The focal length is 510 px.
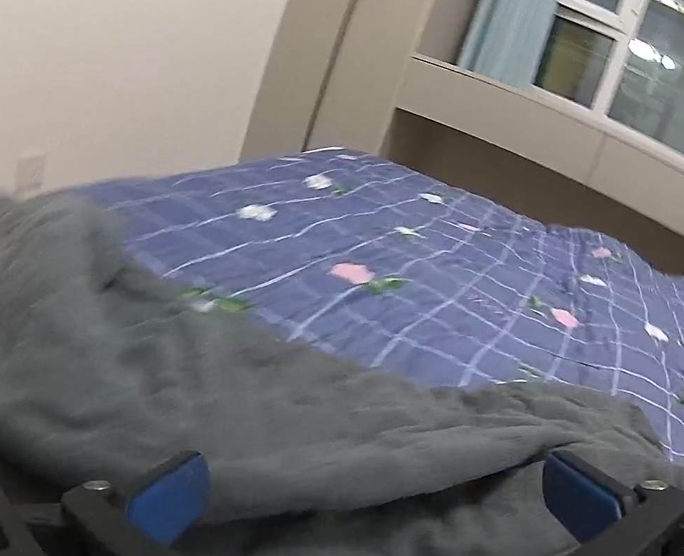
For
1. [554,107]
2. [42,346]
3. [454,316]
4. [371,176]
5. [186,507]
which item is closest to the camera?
[186,507]

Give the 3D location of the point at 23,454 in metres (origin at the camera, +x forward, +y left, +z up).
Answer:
(0.156, 0.118, -0.060)

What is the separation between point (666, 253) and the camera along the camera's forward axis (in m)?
1.558

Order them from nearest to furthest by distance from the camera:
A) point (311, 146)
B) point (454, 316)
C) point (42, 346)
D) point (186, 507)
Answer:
point (186, 507) < point (42, 346) < point (454, 316) < point (311, 146)

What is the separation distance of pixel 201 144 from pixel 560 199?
1.285 m

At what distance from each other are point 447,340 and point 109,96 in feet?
4.208

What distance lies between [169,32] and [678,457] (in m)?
1.603

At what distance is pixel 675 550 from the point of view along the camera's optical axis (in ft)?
0.234

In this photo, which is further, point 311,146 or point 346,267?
point 311,146

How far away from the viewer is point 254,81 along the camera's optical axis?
1886 mm

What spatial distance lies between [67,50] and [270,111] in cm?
91.5

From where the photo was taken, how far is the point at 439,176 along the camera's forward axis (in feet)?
6.430

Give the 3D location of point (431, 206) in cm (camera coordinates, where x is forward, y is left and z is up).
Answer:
(97.9, -17.0, 13.8)

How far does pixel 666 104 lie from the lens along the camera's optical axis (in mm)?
1950

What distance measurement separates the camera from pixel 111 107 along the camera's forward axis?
4.432 feet

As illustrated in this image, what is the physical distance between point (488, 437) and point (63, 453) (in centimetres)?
19.0

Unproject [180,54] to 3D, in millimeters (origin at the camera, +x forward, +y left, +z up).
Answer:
(1488, 514, 711)

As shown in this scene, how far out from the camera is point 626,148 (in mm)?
1446

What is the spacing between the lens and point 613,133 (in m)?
1.464

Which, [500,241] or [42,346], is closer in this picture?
[42,346]

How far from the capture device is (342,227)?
0.682 metres

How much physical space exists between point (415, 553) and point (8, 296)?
216 millimetres

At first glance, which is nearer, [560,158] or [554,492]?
[554,492]
